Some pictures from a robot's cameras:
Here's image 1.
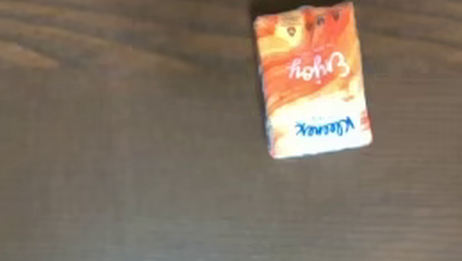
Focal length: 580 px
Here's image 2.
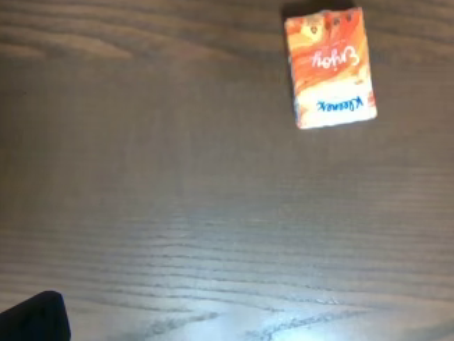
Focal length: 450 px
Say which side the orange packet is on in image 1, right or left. right
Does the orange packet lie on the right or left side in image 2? right
